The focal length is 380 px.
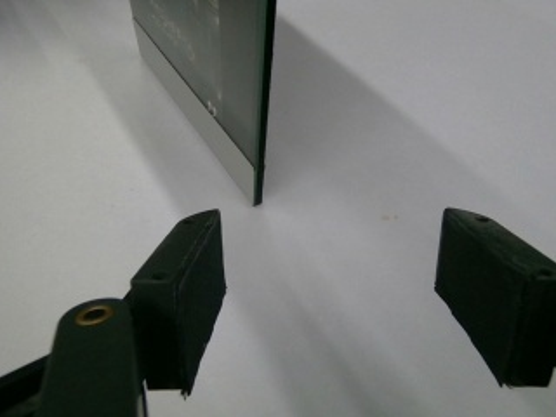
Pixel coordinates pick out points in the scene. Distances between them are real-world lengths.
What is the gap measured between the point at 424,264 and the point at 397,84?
0.12 m

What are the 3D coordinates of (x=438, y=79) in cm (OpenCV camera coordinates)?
(10.3, -8.3, 23.5)

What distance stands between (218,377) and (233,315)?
2.7 cm

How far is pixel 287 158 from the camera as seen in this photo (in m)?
0.21

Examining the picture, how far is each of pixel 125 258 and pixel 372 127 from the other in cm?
15.3

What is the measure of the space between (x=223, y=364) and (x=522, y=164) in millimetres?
185

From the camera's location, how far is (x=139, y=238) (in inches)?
7.84

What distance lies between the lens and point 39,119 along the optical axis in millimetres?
250

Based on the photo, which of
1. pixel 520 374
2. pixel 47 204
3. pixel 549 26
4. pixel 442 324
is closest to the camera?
pixel 520 374

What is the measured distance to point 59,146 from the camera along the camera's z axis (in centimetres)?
23.6

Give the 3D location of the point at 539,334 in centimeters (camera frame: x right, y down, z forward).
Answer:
(4.8, 2.3, 6.6)

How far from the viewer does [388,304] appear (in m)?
0.17

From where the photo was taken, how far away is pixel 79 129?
242mm

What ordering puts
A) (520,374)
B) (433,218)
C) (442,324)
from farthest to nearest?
(433,218) → (442,324) → (520,374)

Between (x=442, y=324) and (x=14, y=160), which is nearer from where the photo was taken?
(x=442, y=324)

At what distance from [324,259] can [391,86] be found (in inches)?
4.92

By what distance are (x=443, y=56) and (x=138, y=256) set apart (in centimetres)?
22.5

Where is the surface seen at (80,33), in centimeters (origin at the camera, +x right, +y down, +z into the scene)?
(-14.8, -13.1, 29.0)

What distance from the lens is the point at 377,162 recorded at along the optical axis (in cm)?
20.8

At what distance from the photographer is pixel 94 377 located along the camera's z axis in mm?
52

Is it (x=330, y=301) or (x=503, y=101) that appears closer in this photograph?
(x=330, y=301)

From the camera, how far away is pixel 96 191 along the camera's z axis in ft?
0.71

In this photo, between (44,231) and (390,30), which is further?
(390,30)
